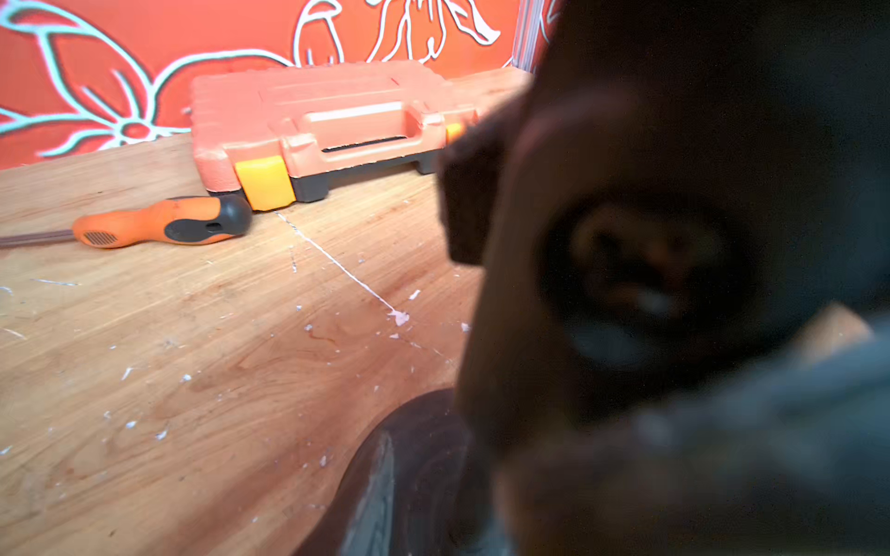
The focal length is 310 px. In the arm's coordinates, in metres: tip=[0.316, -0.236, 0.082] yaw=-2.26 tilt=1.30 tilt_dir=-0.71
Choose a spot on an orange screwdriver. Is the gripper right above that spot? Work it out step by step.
Orange screwdriver: at (187, 221)
Spot straight below the gripper: (442, 507)
Gap right in the picture ~ -0.186 m
Gap up in the picture ~ 0.150 m
Picture right, in the arm's axes = (cos(yaw), sin(yaw)) = (cos(-2.26), sin(-2.26)) = (-0.636, -0.772)
Picture up, in the arm's axes = (-sin(yaw), cos(yaw)) = (0.772, -0.636)
Move = gap right * picture right + gap up * picture up = -0.186 * (-0.636, -0.772) + 0.150 * (0.772, -0.636) = (0.234, 0.048) m
New position = tip + move = (0.316, -0.236) + (0.234, 0.048) = (0.550, -0.188) m
Length of the move = sqrt(0.234**2 + 0.048**2) = 0.239 m
Lined up (within 0.02 m)? 0.239 >= 0.02, so no
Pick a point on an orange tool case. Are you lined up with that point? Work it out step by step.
Orange tool case: at (285, 126)
Spot straight below the gripper: (442, 507)
Gap right in the picture ~ -0.138 m
Gap up in the picture ~ 0.235 m
Picture right, in the arm's axes = (cos(yaw), sin(yaw)) = (cos(-2.26), sin(-2.26)) = (-0.636, -0.772)
Picture up, in the arm's axes = (-sin(yaw), cos(yaw)) = (0.772, -0.636)
Move = gap right * picture right + gap up * picture up = -0.138 * (-0.636, -0.772) + 0.235 * (0.772, -0.636) = (0.269, -0.043) m
New position = tip + move = (0.316, -0.236) + (0.269, -0.043) = (0.585, -0.279) m
Length of the move = sqrt(0.269**2 + (-0.043)**2) = 0.272 m
Lined up (within 0.02 m)? 0.272 >= 0.02, so no
